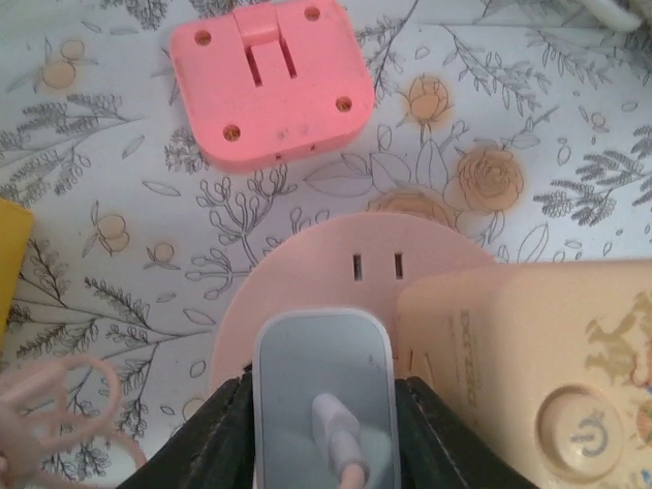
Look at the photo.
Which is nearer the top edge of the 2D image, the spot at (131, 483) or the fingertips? the fingertips
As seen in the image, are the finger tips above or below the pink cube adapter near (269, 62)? below
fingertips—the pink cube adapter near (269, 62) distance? 0.115 m
